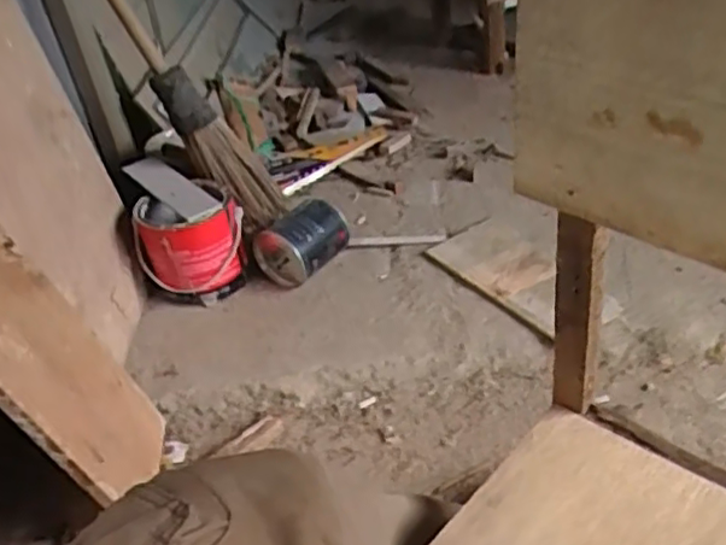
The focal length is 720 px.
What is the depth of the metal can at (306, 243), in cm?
123.2
